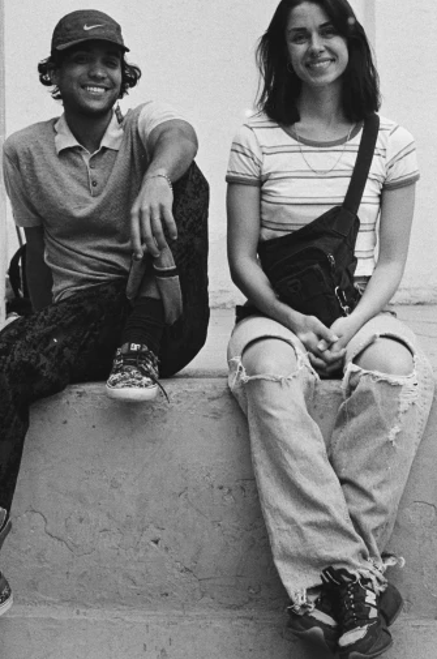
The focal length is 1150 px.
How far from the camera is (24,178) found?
2927 millimetres

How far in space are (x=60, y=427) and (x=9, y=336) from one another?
252mm

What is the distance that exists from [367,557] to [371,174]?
0.96 metres

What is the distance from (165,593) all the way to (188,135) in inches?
43.8

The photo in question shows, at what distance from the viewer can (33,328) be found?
2.69m

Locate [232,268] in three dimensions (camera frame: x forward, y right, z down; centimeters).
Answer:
(286, 4, -15)

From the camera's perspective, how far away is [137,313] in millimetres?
2717

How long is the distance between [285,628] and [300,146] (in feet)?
3.86

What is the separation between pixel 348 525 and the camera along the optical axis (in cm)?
246

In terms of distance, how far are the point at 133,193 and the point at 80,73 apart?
1.10 ft

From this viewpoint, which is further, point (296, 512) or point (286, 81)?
point (286, 81)

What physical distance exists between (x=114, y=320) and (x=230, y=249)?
348mm

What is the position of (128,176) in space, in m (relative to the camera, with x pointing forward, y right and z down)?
(2.90, -0.23, -0.39)

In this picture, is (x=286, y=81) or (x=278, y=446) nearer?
(x=278, y=446)

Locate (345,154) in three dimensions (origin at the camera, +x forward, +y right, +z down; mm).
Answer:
(2892, 320, -442)

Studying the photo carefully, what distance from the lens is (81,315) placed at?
2748 mm

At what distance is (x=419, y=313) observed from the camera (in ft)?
23.6

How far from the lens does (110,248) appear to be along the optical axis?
2897 millimetres

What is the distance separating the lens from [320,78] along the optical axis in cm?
291

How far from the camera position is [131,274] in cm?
272
